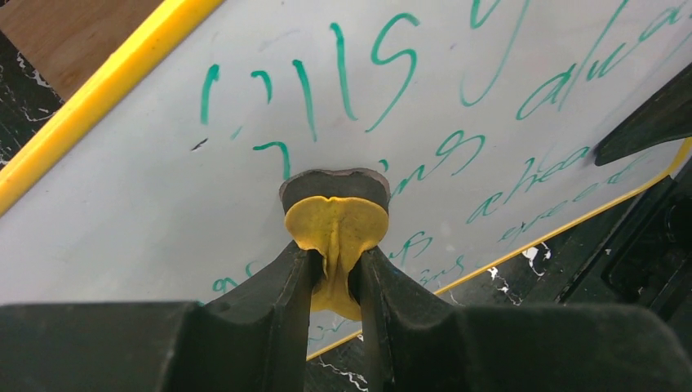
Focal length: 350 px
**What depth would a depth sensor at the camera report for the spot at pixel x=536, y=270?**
About 34.9 cm.

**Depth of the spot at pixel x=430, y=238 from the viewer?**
19.6 cm or so.

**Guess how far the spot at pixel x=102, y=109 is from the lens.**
It's roughly 8.0 cm from the lens.

